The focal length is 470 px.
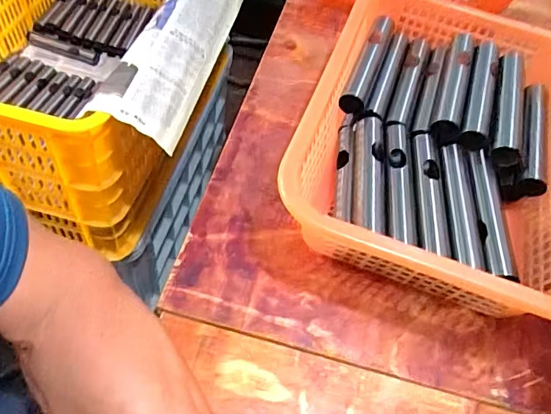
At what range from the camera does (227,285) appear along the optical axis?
39.8cm

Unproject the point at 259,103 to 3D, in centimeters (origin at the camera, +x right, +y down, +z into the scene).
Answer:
(-1.7, -11.4, 51.3)

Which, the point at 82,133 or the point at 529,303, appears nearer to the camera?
the point at 529,303

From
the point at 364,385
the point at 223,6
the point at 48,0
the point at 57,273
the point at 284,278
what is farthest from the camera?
the point at 48,0

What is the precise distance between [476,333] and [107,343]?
11.45 inches

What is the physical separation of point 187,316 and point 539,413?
282mm

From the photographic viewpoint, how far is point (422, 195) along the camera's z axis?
0.42 metres

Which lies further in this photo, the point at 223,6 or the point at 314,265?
the point at 223,6

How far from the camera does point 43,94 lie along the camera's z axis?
0.86 m

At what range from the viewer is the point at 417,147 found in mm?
433

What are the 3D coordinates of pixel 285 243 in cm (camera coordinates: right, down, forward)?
(0.9, 3.2, 42.3)

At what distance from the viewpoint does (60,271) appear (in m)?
0.31

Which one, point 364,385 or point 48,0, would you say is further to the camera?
point 48,0

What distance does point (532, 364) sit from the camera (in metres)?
0.39

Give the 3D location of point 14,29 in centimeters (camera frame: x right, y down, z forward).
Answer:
(-50.9, -34.6, 90.0)

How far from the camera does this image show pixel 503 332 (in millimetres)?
402

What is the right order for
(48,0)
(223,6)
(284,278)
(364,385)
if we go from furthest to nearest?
(48,0), (223,6), (284,278), (364,385)

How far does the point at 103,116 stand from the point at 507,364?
0.47m

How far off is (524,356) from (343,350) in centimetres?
15.0

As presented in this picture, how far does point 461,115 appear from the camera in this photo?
17.32 inches

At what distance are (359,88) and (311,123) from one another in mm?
99

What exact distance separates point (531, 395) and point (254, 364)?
21.8 centimetres

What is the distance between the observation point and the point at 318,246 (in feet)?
1.33
